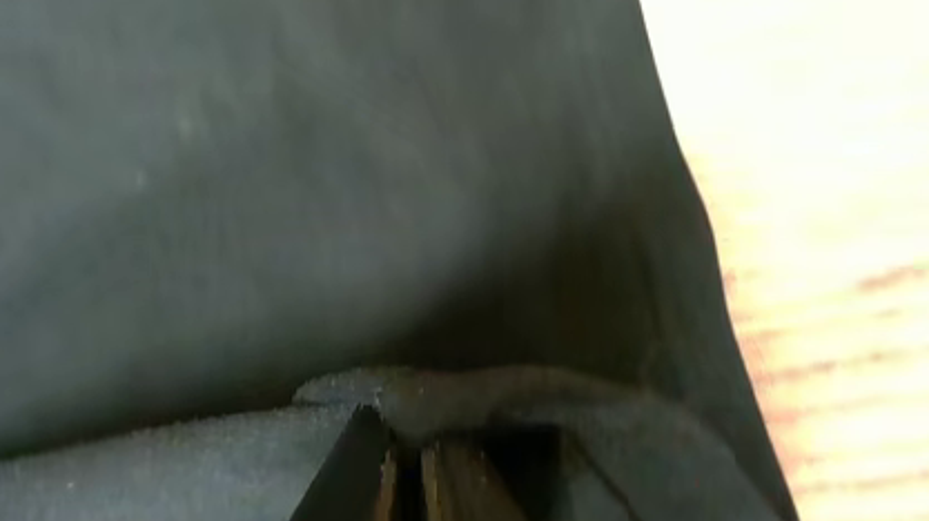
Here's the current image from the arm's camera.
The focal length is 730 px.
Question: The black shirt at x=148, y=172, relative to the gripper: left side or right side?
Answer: left

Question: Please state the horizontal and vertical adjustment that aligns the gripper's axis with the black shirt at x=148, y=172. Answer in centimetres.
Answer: 8.1 cm to the left; 2.3 cm down

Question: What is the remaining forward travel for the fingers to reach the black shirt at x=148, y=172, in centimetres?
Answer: 13.1 cm

